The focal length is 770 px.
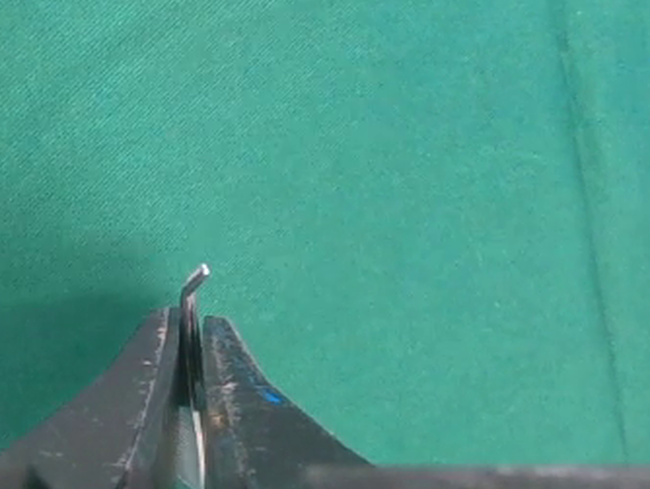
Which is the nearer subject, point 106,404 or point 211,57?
point 106,404

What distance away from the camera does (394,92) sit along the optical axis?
0.570 ft

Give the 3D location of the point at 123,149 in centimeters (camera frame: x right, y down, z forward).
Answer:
(-4.0, -1.9, 14.6)

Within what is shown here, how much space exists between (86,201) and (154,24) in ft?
0.12

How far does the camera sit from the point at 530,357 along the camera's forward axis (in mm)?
214

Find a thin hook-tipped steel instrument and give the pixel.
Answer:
[195, 281]

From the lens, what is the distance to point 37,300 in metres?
0.14

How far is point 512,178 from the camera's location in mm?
196

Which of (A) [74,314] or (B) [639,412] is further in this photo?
(B) [639,412]

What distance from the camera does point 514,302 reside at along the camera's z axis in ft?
0.68

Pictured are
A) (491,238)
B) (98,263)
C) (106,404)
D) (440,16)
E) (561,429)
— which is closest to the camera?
(106,404)

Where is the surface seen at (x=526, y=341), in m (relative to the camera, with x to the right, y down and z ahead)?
(0.052, 0.026, 0.212)

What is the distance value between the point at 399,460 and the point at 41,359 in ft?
0.32

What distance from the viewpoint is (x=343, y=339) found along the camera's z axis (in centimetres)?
18.3

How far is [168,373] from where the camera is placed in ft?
0.35

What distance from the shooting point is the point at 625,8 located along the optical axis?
201 mm

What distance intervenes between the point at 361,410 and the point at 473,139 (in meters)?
0.07

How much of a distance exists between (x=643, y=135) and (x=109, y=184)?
14.3 cm
